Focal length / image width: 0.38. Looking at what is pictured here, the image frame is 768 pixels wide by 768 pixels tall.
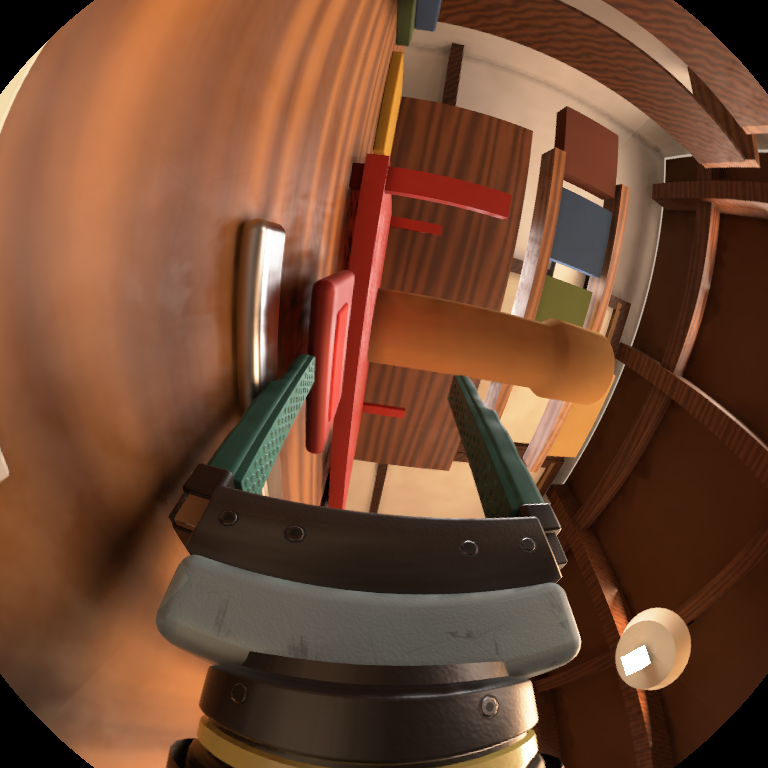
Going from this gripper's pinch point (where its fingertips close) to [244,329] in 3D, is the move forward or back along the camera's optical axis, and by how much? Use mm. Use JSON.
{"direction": "back", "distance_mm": 63}

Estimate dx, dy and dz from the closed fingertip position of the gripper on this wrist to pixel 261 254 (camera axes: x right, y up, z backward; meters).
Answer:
(-0.046, 0.046, 0.072)

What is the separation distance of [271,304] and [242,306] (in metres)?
0.016

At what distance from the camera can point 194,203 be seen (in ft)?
0.199

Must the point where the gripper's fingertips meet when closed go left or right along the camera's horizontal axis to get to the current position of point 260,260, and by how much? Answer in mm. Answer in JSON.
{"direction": "left", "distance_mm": 47}

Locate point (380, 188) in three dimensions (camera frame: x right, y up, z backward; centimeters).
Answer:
(-0.4, 20.9, -26.2)

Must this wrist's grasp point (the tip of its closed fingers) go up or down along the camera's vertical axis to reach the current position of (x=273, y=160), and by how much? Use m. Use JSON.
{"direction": "up", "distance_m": 0.098}

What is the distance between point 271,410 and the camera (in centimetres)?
10.7

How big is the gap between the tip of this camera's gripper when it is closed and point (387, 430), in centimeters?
108.3

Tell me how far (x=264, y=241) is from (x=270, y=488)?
0.126 meters

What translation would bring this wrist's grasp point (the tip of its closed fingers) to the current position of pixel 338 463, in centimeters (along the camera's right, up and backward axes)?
(-6.9, -12.5, -25.8)

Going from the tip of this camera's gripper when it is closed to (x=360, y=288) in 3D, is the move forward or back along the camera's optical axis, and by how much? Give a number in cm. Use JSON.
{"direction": "forward", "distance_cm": 14.5}

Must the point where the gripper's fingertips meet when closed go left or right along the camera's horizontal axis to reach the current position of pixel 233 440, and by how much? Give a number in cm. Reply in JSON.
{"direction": "left", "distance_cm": 5.0}

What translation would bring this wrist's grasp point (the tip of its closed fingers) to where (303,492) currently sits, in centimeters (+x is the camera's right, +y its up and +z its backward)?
(-9.2, -12.8, -14.0)

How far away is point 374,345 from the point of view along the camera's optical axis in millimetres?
618

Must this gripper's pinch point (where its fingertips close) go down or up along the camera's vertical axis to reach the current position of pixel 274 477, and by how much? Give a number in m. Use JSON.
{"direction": "down", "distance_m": 0.058}

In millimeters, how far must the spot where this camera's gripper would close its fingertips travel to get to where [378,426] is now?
1072

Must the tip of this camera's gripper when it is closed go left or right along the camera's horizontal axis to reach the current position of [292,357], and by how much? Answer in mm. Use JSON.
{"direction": "left", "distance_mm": 66}

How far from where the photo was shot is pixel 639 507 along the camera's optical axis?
125.8 cm

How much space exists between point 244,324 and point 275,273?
0.087 ft
